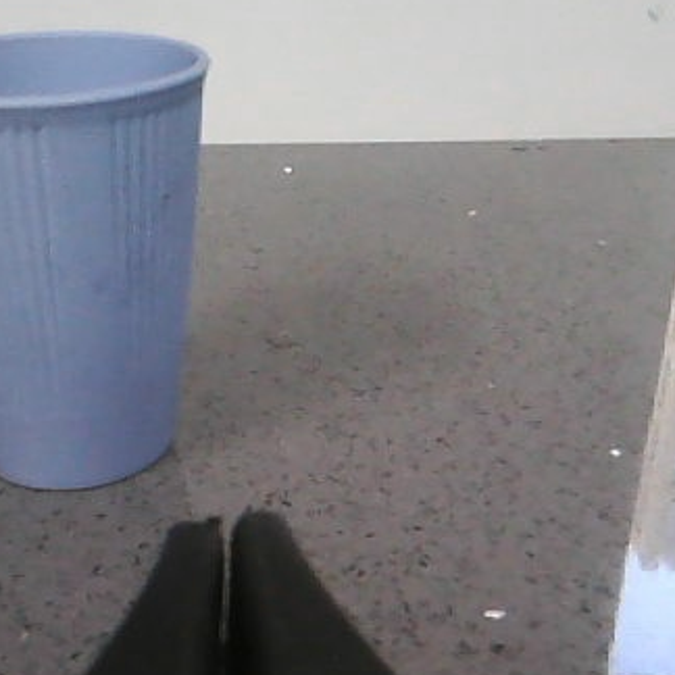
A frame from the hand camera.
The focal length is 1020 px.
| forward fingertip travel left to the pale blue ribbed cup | 12.6 cm. |
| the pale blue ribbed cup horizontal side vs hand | Left. |
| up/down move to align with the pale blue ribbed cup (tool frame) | Up by 0.2 cm. |
